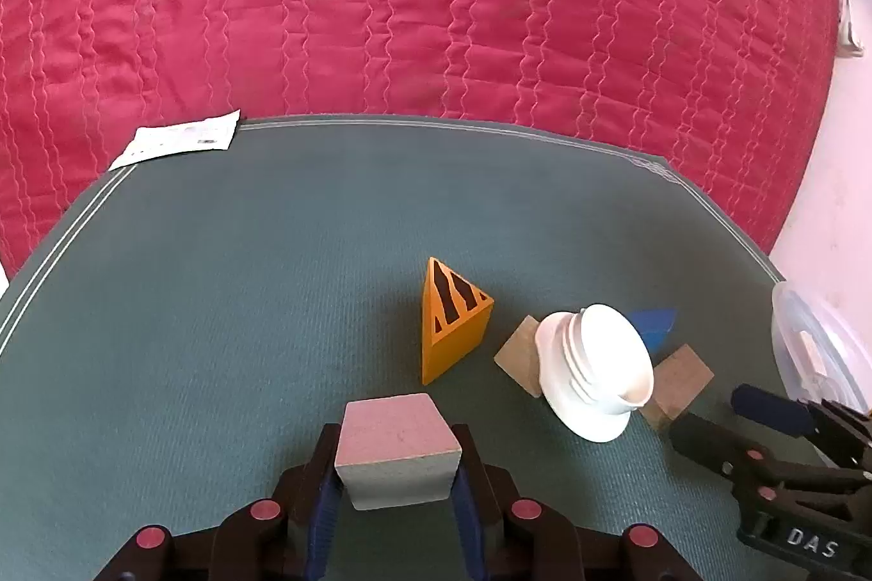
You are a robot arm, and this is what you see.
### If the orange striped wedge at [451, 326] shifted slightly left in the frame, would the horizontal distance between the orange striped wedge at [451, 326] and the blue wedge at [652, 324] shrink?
no

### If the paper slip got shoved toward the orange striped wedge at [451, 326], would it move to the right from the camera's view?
yes

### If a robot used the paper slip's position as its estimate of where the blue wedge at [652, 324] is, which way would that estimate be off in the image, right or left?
left

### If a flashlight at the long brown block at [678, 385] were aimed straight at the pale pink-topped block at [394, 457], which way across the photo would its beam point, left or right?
left

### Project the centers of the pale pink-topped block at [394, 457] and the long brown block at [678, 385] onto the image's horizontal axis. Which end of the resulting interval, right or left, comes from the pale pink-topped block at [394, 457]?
left

